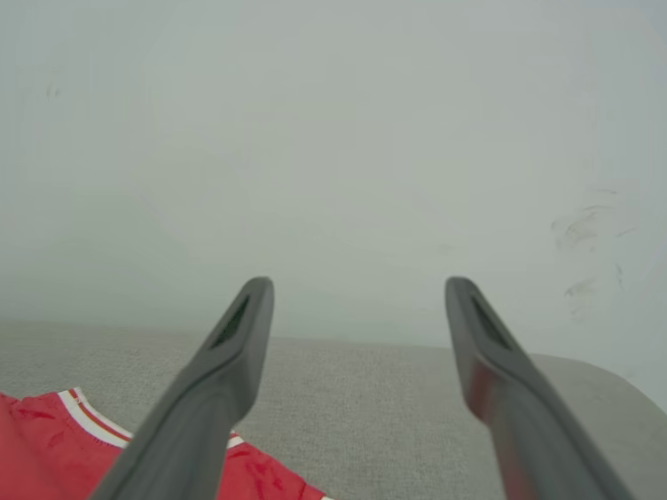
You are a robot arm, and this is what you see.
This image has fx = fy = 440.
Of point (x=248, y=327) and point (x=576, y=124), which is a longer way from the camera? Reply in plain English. Point (x=576, y=124) lies farther out.
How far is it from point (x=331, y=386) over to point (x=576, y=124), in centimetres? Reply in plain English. Around 46.6 cm, point to point.
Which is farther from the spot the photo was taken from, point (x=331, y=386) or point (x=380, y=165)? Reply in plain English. Looks like point (x=380, y=165).
